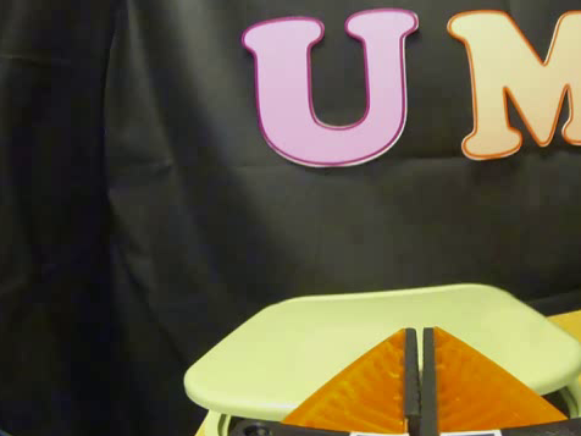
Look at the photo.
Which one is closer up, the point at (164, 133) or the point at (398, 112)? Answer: For the point at (164, 133) versus the point at (398, 112), closer to the camera is the point at (398, 112).
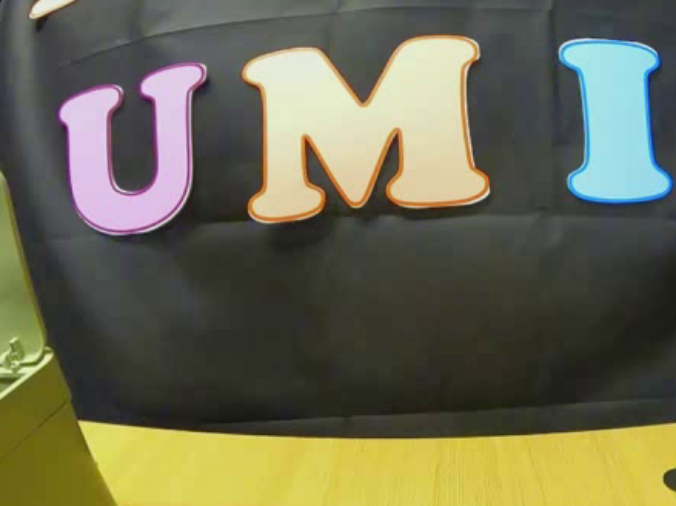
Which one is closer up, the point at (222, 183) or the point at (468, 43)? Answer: For the point at (222, 183) versus the point at (468, 43), closer to the camera is the point at (468, 43).
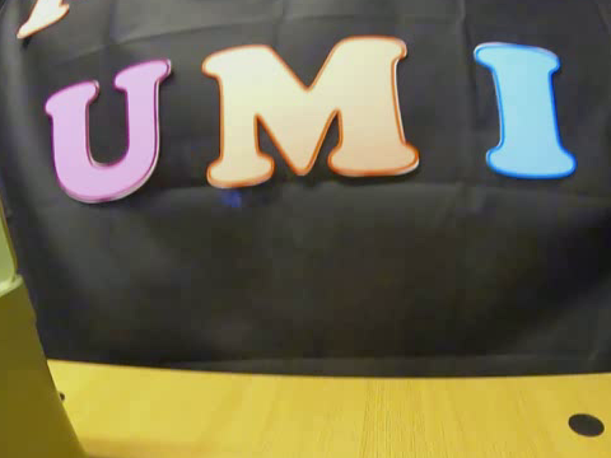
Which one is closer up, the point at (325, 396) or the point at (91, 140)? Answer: For the point at (325, 396) versus the point at (91, 140), closer to the camera is the point at (325, 396).
